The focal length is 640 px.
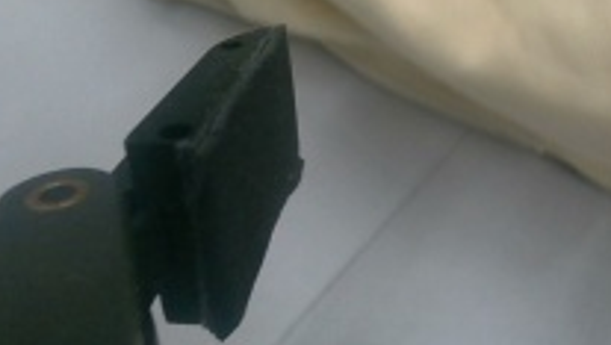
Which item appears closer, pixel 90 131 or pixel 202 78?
pixel 202 78

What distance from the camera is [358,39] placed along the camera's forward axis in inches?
6.84

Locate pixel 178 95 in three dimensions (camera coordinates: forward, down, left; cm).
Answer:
(9.2, -1.1, 1.7)

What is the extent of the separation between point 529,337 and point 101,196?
0.119 m

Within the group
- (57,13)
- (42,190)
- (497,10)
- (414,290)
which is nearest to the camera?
(42,190)

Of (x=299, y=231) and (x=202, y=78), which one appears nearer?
(x=202, y=78)

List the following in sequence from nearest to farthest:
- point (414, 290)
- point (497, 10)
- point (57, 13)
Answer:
point (497, 10), point (414, 290), point (57, 13)

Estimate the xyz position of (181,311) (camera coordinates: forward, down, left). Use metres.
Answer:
(0.089, 0.018, 0.015)

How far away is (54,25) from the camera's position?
0.645ft

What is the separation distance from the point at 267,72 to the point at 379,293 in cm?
8.0

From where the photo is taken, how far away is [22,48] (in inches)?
7.57

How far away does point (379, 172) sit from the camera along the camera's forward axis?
0.588 feet

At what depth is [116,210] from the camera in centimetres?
7.9

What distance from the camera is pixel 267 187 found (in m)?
0.103

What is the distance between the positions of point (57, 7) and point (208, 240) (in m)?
0.141

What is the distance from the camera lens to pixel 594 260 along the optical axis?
169 millimetres

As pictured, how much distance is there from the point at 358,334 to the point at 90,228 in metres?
0.096

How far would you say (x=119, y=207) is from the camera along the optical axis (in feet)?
0.260

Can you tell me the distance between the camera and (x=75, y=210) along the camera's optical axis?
0.261 feet

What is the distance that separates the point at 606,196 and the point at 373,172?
70 mm

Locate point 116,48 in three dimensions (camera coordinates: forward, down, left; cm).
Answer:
(19.4, -3.6, 5.2)

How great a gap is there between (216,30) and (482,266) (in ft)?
0.345
